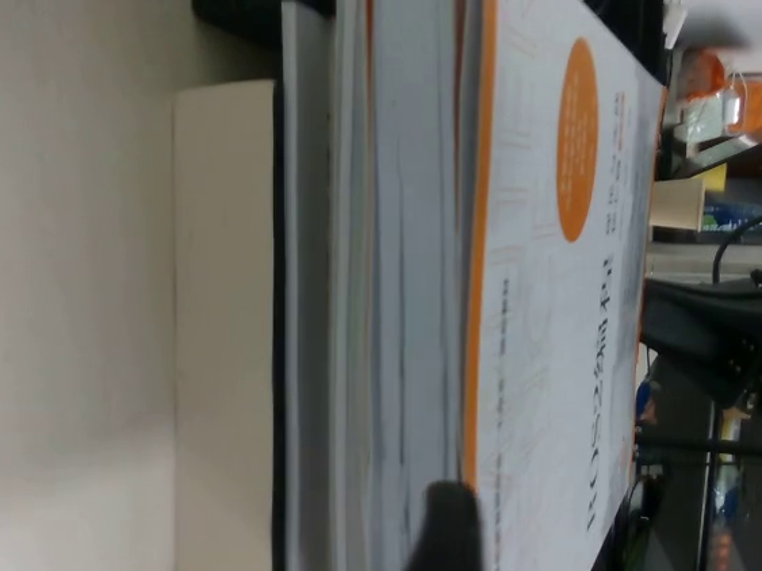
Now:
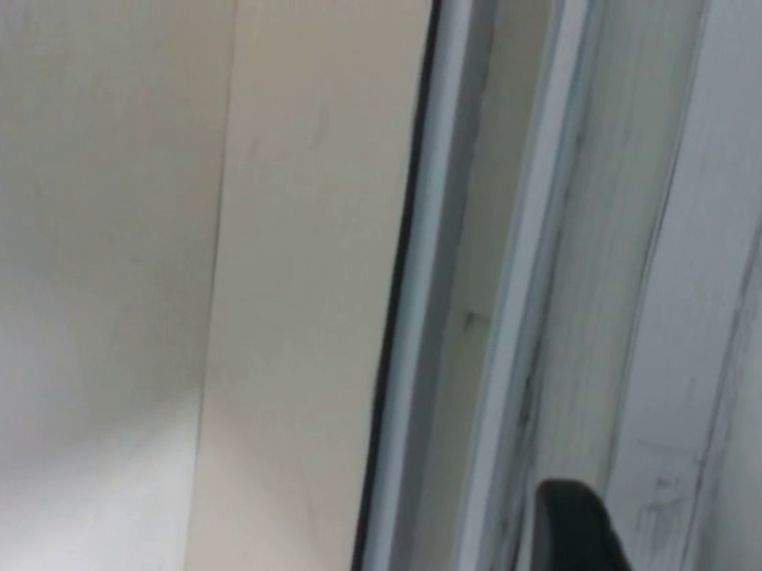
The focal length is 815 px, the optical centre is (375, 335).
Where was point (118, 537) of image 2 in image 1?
[127, 490]
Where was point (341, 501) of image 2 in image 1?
[269, 460]
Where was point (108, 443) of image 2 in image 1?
[115, 426]
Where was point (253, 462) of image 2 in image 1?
[214, 442]
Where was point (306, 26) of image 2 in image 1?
[216, 169]
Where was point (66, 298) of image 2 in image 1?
[81, 336]
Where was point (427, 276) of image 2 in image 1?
[301, 308]
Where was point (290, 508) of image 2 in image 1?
[239, 469]
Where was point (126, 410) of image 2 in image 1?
[125, 407]
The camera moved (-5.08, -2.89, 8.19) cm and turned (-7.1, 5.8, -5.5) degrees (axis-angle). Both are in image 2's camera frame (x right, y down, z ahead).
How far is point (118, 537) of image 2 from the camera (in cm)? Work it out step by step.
Same point in image 1: (127, 490)
Lens distortion: small
With the camera's turn undone = (127, 490) rotated by (7.1, -5.8, 5.5) degrees = (29, 362)
Disparity in y = 362 - 537 = -175 px
Pixels from centre = 362 - 335 = 27 px
Depth = (focal length * move down - pixels from centre * move ahead) / disparity = (815 * (-2.89) - 27 * 8.19) / (-175) = (-2355.35 - 221.13) / (-175) = -2576.48 / (-175) = 14.7 cm
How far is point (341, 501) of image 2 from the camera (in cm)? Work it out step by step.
Same point in image 1: (269, 460)
Lens distortion: small
With the camera's turn undone = (269, 460) rotated by (7.1, -5.8, 5.5) degrees = (178, 345)
Disparity in x = 178 - 341 = -163 px
Pixels from centre = 178 - 375 = -197 px
Depth = (focal length * move right - pixels from centre * move ahead) / disparity = (815 * (-5.08) - (-197) * 8.19) / (-163) = (-4140.2 - (-1613.43)) / (-163) = -2526.77 / (-163) = 15.5 cm
